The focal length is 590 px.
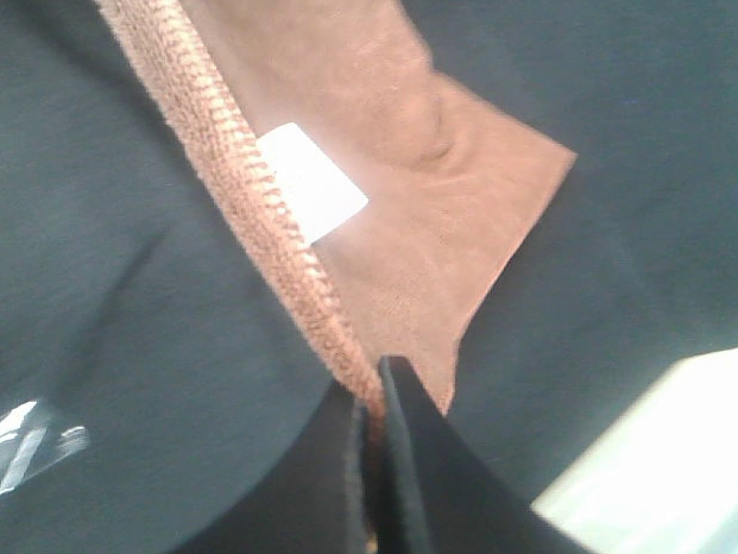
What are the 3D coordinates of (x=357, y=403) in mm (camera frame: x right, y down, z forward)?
(-2, 21, 99)

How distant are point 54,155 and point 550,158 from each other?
0.37m

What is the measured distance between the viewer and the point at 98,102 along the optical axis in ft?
1.32

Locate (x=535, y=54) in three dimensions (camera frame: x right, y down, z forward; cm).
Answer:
(13.9, -18.6, 49.1)

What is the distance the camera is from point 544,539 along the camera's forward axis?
0.209 feet

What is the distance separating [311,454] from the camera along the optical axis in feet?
0.27

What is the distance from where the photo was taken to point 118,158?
15.84 inches

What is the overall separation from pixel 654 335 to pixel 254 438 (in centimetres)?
31.8

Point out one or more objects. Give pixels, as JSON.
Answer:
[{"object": "towel", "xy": [402, 145]}]

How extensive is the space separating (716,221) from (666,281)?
76mm

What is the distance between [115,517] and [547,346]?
0.32 m

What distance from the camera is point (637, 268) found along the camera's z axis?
479mm

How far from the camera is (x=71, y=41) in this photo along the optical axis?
400 millimetres

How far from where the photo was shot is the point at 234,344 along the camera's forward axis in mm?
411

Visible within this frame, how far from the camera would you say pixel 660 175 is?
1.652 feet
